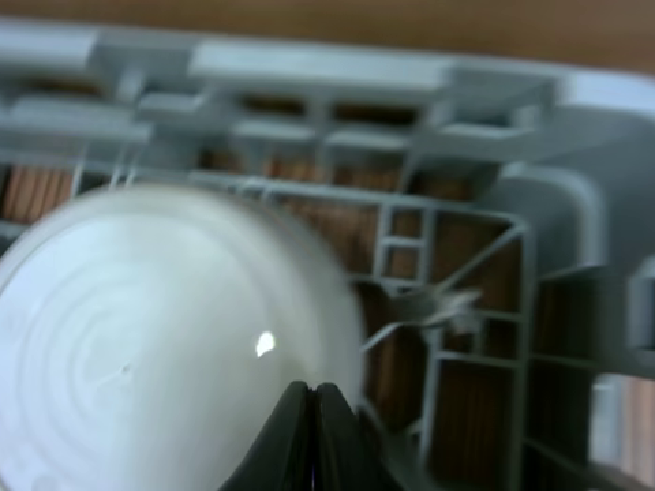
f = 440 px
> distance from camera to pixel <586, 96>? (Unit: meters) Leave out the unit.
0.122
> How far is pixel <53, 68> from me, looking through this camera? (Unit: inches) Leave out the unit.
5.0
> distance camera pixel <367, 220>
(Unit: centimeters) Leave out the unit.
20.0
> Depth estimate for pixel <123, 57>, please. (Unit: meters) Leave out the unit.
0.124
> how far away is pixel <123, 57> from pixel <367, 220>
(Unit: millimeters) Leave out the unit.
116
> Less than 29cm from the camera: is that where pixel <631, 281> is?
yes
